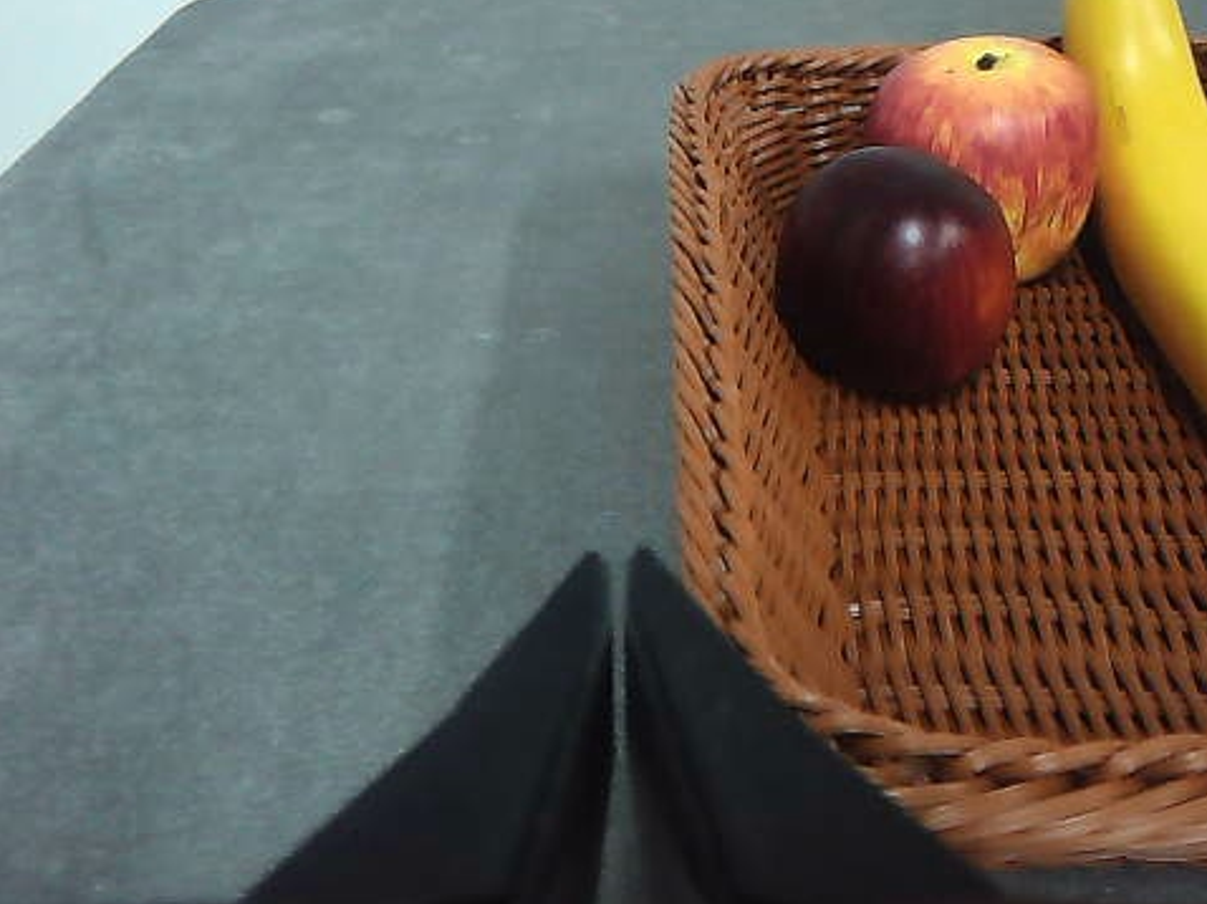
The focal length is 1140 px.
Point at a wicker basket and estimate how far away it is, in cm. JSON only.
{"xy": [766, 539], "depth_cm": 21.8}
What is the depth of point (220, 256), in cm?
42.3
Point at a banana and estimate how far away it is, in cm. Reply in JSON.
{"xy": [1200, 220], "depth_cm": 31.5}
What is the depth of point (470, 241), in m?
0.424
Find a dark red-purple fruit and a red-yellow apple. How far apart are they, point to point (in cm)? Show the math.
Dark red-purple fruit: at (897, 271), depth ≈ 28.9 cm
Red-yellow apple: at (998, 132), depth ≈ 32.4 cm
Gap across the image ≈ 5.5 cm
Depth gap = 32.4 − 28.9 = 3.5 cm
Straight-line distance = √(gap across the image² + depth gap²) = √(5.5² + 3.5²) = 6.5 cm
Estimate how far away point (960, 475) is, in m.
0.293
